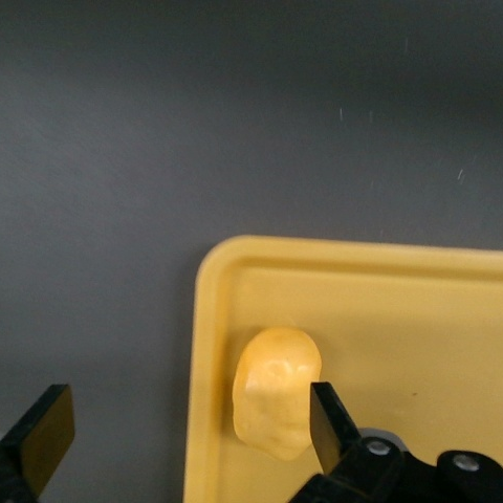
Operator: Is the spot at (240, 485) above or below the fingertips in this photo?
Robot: The spot at (240, 485) appears below the fingertips in the photo.
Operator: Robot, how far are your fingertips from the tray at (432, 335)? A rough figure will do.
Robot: Right now, the tray at (432, 335) is 24cm from the gripper tips.
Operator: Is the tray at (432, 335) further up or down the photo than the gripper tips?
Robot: The tray at (432, 335) is further up in the photo.
